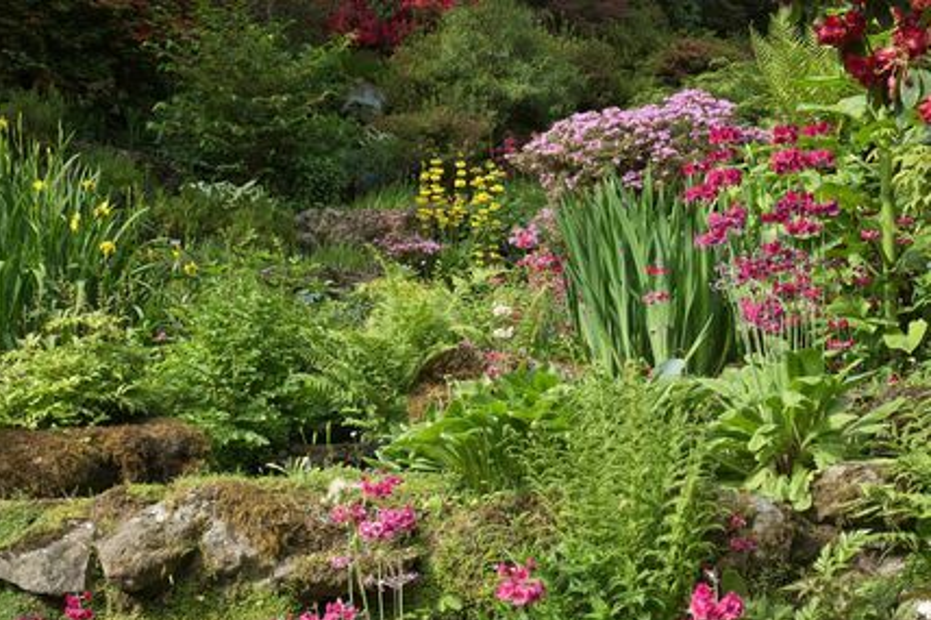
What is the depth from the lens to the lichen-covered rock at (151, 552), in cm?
363.7
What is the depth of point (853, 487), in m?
3.676
